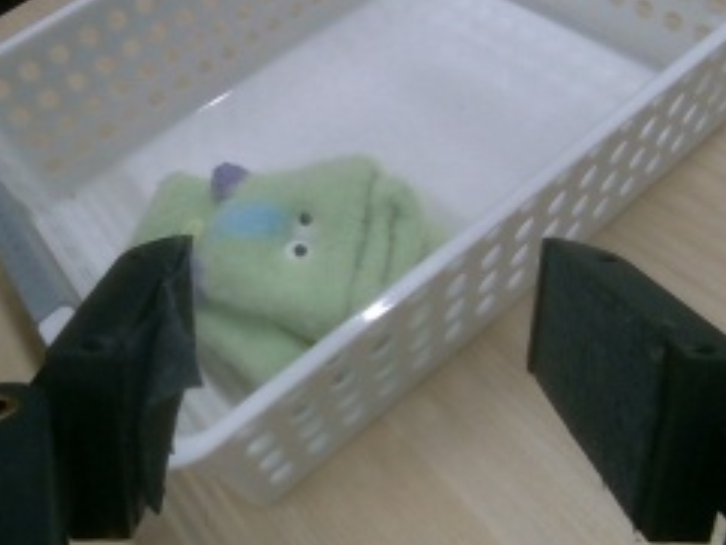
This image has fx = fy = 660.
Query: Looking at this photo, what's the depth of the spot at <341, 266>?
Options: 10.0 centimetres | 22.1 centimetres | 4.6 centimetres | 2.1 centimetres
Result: 22.1 centimetres
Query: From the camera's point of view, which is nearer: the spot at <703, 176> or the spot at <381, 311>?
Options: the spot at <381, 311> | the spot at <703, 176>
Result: the spot at <381, 311>
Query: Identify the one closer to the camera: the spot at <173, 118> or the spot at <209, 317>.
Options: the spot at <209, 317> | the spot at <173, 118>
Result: the spot at <209, 317>
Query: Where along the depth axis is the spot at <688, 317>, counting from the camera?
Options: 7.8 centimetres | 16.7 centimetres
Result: 7.8 centimetres
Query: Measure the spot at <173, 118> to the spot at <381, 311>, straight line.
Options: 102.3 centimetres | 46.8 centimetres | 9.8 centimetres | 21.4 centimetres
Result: 21.4 centimetres
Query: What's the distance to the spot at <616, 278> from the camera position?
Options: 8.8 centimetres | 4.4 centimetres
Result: 8.8 centimetres
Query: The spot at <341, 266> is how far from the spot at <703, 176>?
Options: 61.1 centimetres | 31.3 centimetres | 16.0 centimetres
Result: 16.0 centimetres
